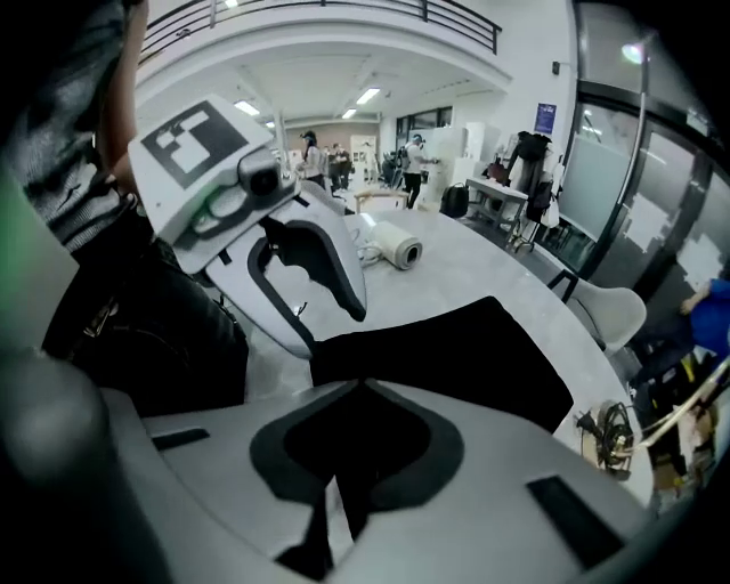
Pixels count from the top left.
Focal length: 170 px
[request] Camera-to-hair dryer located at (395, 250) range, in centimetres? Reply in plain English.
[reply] Approximately 33.8 centimeters.
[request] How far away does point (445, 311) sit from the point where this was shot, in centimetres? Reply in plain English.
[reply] That's 28.6 centimeters.
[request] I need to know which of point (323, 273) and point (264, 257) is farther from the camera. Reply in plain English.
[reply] Point (323, 273) is the farther one.
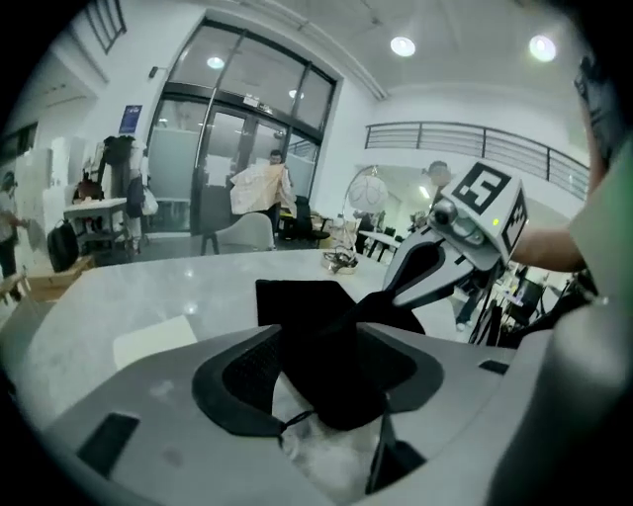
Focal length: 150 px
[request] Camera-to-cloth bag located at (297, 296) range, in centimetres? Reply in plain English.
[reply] Approximately 35.2 centimeters.
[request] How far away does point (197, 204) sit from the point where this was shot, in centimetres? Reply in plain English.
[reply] That's 218.3 centimeters.
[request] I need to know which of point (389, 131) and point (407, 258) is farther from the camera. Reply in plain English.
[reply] Point (389, 131) is the farther one.
